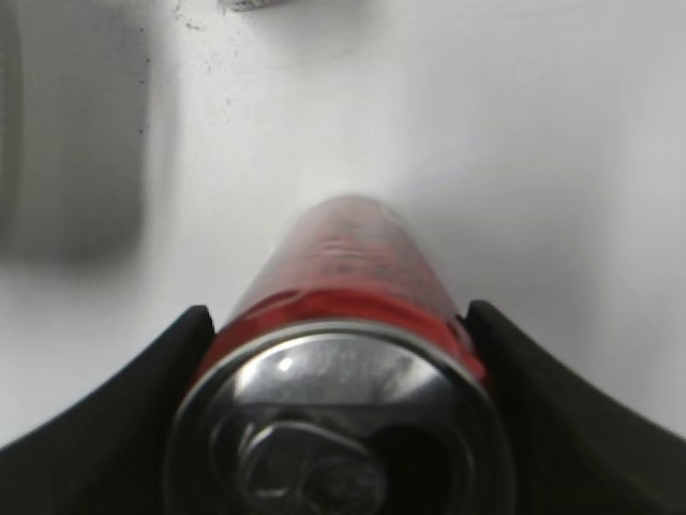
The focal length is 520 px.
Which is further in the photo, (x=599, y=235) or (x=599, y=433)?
(x=599, y=235)

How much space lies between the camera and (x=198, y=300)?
23.1cm

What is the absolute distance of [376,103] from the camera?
21.0 centimetres

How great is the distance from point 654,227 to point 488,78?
0.090 metres

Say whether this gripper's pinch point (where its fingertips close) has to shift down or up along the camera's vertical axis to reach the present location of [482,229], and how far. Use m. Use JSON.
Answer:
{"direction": "up", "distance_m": 0.029}

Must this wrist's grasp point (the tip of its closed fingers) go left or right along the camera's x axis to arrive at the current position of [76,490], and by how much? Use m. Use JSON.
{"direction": "left", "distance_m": 0.028}

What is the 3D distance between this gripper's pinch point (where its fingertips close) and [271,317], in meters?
0.041

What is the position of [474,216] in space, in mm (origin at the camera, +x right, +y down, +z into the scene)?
(53, -9, 217)

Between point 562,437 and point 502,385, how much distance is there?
0.023 meters

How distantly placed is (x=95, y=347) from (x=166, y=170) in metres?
0.088

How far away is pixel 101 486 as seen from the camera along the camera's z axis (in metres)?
0.062

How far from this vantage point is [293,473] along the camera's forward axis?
8.0 centimetres

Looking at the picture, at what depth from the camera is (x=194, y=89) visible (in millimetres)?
212

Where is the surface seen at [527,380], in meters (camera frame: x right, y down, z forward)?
(0.030, 0.023, 0.086)

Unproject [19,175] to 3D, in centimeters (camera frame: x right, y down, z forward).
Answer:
(-13.7, -2.6, 22.3)

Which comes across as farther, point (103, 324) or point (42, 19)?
point (103, 324)

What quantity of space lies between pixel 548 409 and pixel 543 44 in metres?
0.165

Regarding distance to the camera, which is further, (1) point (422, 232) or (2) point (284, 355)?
(1) point (422, 232)

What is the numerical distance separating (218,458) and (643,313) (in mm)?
201

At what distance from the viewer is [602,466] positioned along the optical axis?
6.3cm

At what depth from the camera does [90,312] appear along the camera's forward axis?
0.235 m

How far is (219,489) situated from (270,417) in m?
0.014

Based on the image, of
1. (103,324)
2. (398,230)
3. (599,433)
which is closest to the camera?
(599,433)

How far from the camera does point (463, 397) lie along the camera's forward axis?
0.080 meters

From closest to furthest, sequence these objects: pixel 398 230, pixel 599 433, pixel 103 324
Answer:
pixel 599 433 < pixel 398 230 < pixel 103 324

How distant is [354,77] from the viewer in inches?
8.19

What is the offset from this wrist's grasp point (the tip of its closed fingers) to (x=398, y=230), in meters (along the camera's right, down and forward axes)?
(0.022, -0.029, 0.084)
